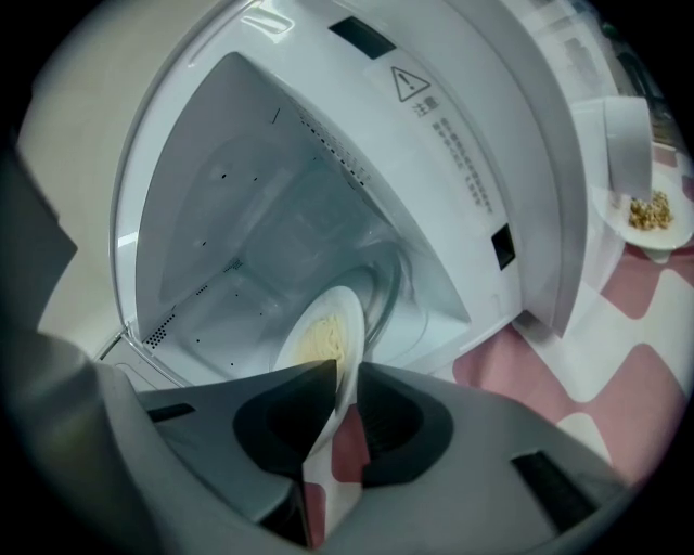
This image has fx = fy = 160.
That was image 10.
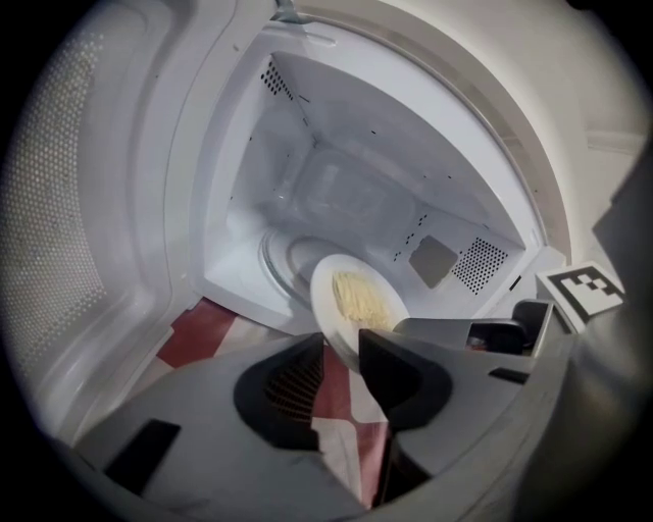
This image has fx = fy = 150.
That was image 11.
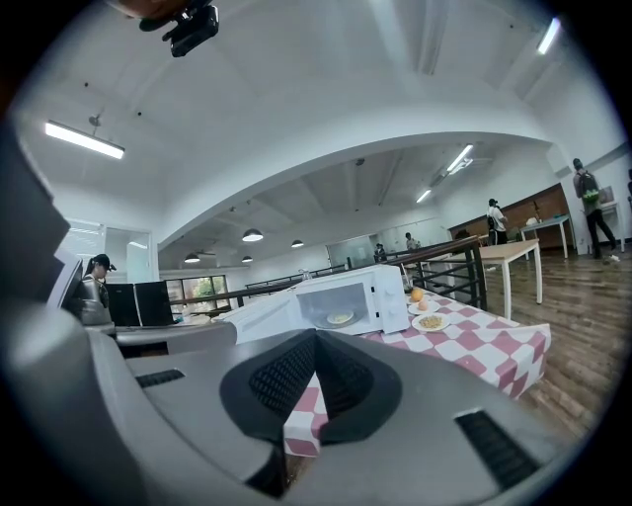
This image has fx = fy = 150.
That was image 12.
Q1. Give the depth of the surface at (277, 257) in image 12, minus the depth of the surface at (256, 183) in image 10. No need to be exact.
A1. 4.62 m

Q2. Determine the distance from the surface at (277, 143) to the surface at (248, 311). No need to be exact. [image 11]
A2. About 0.20 m

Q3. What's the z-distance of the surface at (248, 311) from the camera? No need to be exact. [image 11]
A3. About 0.13 m

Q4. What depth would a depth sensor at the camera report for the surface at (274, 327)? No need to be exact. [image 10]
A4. About 0.31 m

